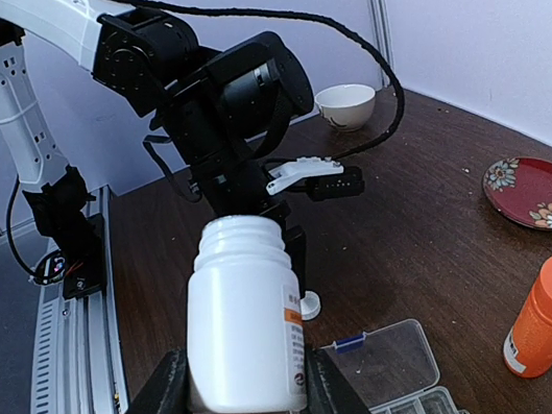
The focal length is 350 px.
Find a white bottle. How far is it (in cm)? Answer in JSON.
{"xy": [243, 312], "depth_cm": 8.4}
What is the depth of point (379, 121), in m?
0.649
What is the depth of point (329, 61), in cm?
77.5
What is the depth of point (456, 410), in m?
0.197
